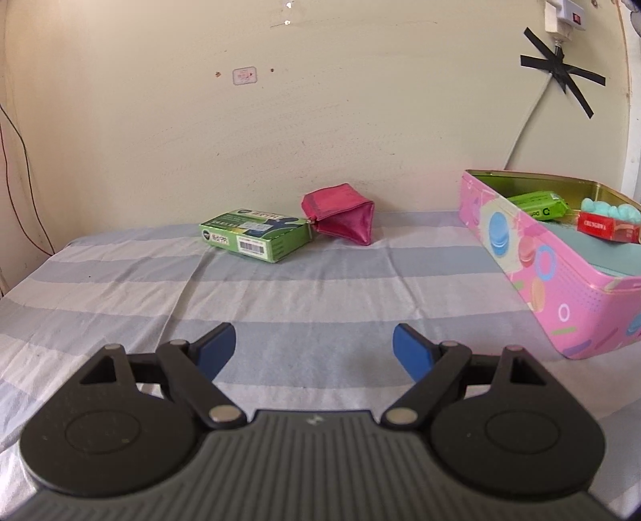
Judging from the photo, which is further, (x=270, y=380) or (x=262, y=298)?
(x=262, y=298)

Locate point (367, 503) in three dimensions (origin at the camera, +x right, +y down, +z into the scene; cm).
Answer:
(0.9, 4.1, 3.6)

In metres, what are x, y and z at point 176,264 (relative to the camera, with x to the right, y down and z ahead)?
(-0.167, 0.008, 0.340)

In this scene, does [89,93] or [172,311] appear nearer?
[172,311]

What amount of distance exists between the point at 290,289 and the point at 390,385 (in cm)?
13.6

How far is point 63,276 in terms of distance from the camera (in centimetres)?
34.3

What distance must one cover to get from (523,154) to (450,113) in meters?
0.152

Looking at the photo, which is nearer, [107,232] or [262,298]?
[262,298]

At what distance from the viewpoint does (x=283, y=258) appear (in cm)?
33.2

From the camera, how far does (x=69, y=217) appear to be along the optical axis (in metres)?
0.473

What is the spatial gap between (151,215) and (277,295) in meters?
0.338

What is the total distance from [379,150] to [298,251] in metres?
0.195

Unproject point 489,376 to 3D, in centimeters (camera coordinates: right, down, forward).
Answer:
(6.0, 4.0, 8.3)

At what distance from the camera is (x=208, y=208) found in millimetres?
459

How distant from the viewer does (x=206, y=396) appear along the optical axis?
0.066 m

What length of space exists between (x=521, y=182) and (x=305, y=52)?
0.375 m

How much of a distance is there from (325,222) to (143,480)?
0.317 meters

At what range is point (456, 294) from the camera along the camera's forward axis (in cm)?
24.4

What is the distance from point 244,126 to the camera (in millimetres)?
392

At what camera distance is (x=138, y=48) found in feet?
1.048

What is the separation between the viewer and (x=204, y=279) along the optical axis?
0.306m

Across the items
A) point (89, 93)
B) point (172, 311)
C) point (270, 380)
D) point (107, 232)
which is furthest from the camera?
point (107, 232)

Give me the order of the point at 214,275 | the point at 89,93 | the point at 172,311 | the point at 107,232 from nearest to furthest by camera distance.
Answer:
the point at 172,311, the point at 214,275, the point at 89,93, the point at 107,232
